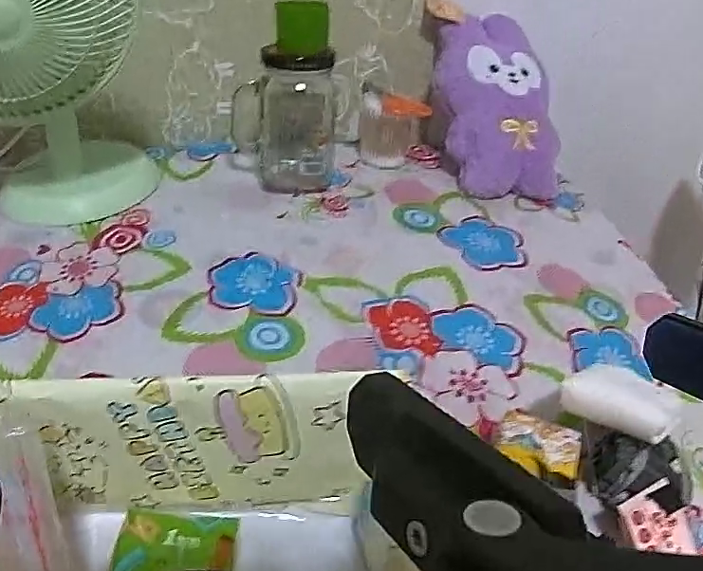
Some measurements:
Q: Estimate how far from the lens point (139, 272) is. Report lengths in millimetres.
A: Approximately 452 mm
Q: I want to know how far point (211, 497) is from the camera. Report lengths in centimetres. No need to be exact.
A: Approximately 26 cm
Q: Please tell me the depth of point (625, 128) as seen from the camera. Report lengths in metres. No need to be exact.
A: Approximately 0.78 m
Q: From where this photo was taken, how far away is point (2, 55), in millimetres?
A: Approximately 361 mm
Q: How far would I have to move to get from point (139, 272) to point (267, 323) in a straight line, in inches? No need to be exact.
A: Approximately 5 in
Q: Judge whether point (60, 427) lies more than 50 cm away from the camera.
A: No
